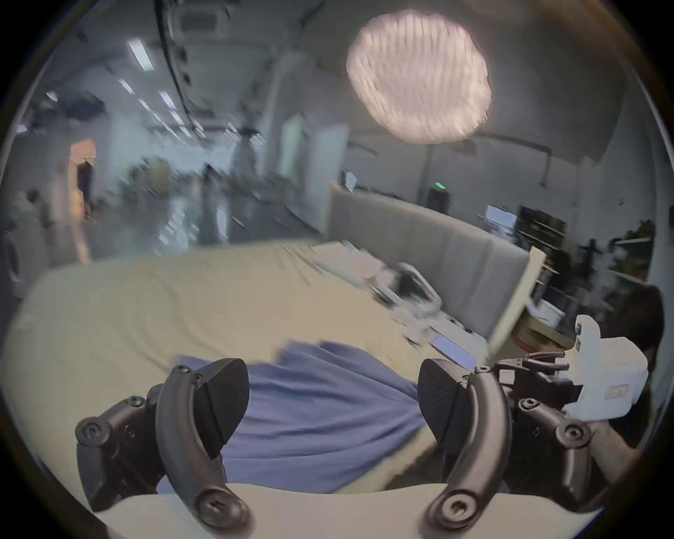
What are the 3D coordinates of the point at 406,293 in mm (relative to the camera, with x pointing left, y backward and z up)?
(-282, -779, -96)

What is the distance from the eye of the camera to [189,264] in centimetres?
80.8

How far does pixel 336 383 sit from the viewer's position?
0.413 metres

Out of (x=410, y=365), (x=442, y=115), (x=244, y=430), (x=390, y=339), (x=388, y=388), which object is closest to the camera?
(x=244, y=430)

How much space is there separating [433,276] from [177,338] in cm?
94.8

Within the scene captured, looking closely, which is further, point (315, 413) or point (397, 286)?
point (397, 286)

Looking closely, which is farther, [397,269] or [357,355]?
[397,269]

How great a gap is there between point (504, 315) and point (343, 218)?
1037 mm

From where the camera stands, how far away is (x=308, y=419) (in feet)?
1.037

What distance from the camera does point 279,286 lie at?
2.573 feet

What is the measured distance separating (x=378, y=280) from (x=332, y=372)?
19.46 inches

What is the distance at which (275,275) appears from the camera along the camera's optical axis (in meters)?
0.873

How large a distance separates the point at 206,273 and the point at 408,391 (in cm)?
87.5

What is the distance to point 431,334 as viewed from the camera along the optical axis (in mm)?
614

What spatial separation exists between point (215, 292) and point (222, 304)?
0.083m

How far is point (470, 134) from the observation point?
30.69 inches

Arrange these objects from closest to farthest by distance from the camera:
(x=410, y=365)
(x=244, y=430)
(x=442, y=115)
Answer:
(x=244, y=430) → (x=410, y=365) → (x=442, y=115)

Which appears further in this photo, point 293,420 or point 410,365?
point 410,365

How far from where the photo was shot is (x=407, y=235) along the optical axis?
880 mm

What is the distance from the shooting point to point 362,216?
110.7cm

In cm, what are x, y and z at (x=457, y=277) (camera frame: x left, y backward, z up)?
(-47.9, -70.2, -2.6)

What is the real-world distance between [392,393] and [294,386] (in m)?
0.225

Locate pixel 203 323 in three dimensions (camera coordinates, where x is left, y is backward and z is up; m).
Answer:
(0.398, -0.494, -0.159)
